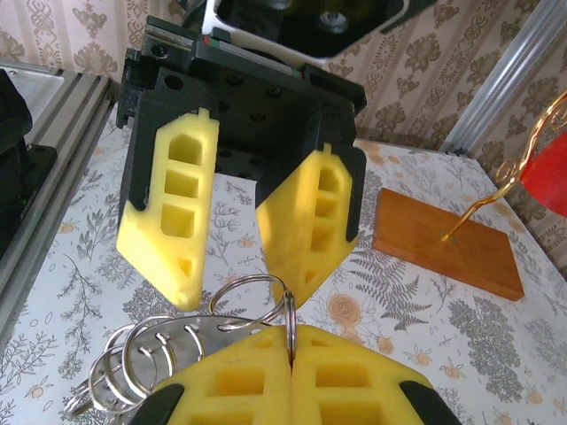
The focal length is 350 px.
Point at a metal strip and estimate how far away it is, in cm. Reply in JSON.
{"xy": [546, 21], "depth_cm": 59.2}
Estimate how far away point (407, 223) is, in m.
0.505
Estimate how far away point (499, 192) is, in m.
0.406
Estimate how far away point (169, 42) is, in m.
0.125
